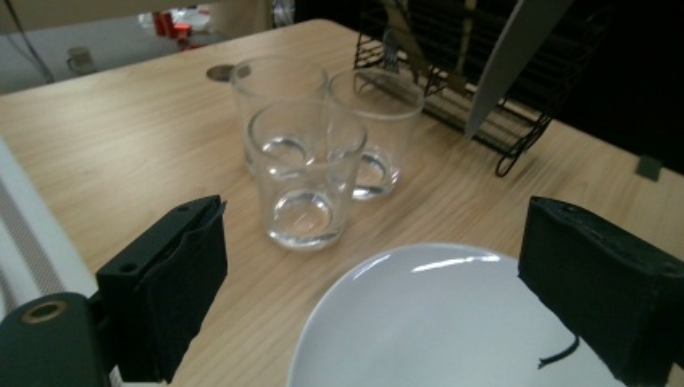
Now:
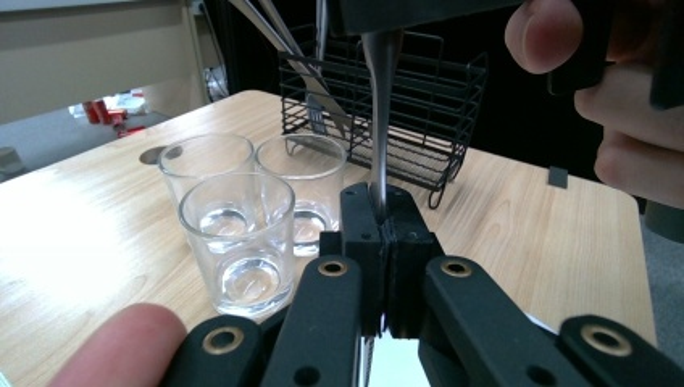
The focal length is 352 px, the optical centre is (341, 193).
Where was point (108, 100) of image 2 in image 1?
[175, 14]
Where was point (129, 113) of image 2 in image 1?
[194, 30]
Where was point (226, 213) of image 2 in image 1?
[286, 142]
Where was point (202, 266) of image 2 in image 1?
[261, 189]
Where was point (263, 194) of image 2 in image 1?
[330, 128]
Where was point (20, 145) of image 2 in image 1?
[93, 47]
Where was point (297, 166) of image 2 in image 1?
[363, 107]
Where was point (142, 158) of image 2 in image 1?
[209, 74]
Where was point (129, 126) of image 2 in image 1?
[192, 43]
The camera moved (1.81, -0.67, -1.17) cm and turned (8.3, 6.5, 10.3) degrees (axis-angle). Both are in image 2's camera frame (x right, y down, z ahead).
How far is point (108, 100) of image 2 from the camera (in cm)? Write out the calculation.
Match in image 1: (175, 14)
Lens distortion: small
Corrected for the turn = (175, 14) rotated by (-8.3, -6.5, -10.3) degrees = (109, 100)
Parallax in x = 109 - 108 = 1 px, too small to triangulate
Depth by eye ≈ 213.5 cm
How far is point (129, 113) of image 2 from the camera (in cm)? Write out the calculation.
Match in image 1: (194, 30)
Lens distortion: small
Corrected for the turn = (194, 30) rotated by (-8.3, -6.5, -10.3) degrees = (130, 113)
Parallax in x = 130 - 129 = 1 px, too small to triangulate
Depth by eye ≈ 212.5 cm
